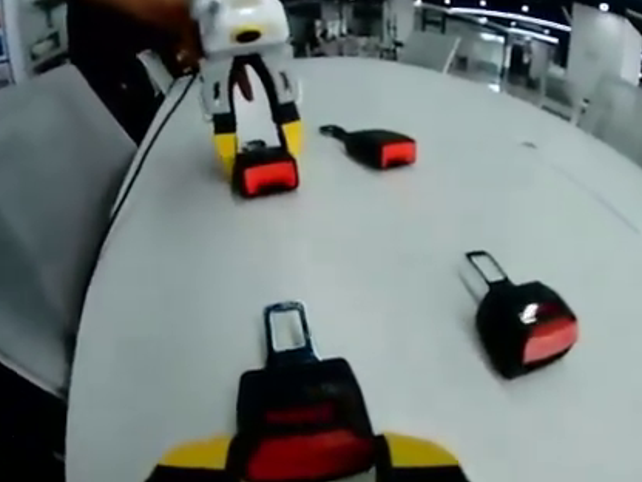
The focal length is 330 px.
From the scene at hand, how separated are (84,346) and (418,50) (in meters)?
1.889

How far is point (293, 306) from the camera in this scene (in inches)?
6.78

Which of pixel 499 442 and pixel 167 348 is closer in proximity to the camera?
pixel 499 442

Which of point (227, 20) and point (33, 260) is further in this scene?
point (227, 20)

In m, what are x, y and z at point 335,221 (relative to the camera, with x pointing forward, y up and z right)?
(0.246, 0.015, 0.011)

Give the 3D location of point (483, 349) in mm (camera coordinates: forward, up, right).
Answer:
(152, -54, 89)

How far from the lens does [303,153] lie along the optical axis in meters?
0.360

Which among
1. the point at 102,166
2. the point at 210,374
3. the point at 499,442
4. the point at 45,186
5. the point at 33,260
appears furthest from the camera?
the point at 102,166

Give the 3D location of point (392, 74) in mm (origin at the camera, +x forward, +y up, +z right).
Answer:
(1008, 581, 251)

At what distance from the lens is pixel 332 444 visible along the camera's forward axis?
0.094 meters

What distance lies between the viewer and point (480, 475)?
9.9 cm

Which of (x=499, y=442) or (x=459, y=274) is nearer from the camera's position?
(x=499, y=442)

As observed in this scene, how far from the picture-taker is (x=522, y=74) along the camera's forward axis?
14.137 feet

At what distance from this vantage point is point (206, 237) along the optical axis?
0.766 feet

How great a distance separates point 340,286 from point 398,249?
2.17 inches

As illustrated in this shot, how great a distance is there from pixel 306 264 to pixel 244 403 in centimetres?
10.9

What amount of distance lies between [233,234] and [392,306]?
0.127 m

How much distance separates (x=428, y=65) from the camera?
4.654 feet

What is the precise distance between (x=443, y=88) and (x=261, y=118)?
62.3cm

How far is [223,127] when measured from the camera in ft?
0.922

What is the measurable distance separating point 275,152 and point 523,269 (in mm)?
229

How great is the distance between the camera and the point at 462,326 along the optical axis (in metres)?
0.165

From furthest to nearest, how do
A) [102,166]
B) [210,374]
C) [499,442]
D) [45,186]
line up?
[102,166] > [45,186] > [210,374] > [499,442]
